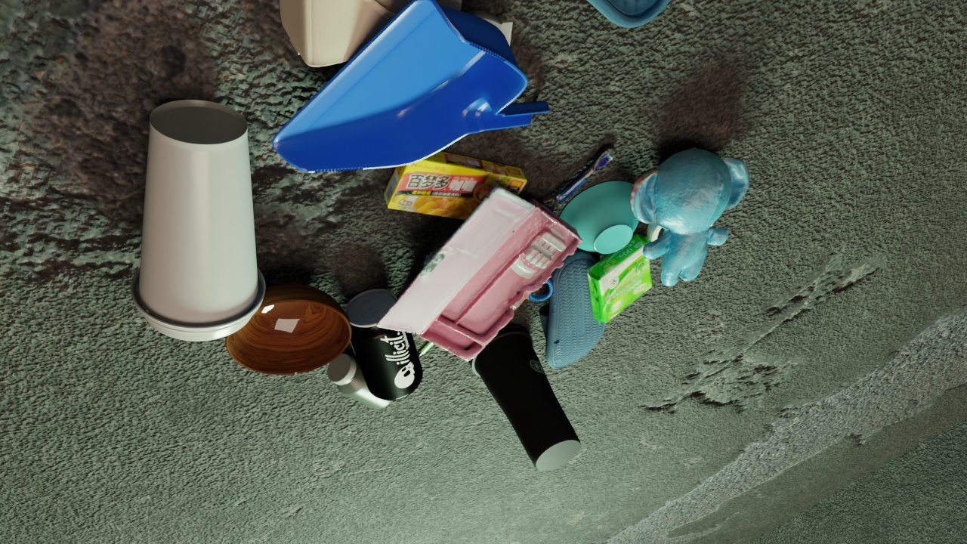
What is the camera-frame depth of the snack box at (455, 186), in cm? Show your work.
Edge pixels: (392, 173), (520, 192)
Real size across the line of sight ≈ 14.9 cm
Apparent size = √((520 − 392)² + (192 − 173)²) = 129 px
Focal length ≈ 690 px
Distance from the camera = focal length × real size ÷ apparent size = 690 × 14.9 ÷ 129 = 79.7 cm
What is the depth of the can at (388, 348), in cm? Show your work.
Edge pixels: (359, 293), (404, 396)
Real size across the line of sight ≈ 15.2 cm
Apparent size = √((404 − 359)² + (396 − 293)²) = 112 px
Distance from the camera = focal length × real size ÷ apparent size = 690 × 15.2 ÷ 112 = 93.6 cm
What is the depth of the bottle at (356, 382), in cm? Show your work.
Edge pixels: (338, 356), (382, 408)
Real size across the line of sight ≈ 10.0 cm
Apparent size = √((382 − 338)² + (408 − 356)²) = 68 px
Distance from the camera = focal length × real size ÷ apparent size = 690 × 10.0 ÷ 68 = 101.5 cm
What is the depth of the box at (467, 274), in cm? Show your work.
Edge pixels: (545, 209), (425, 340)
Real size across the line of sight ≈ 22.2 cm
Apparent size = √((545 − 425)² + (340 − 209)²) = 178 px
Distance from the camera = focal length × real size ÷ apparent size = 690 × 22.2 ÷ 178 = 86.1 cm
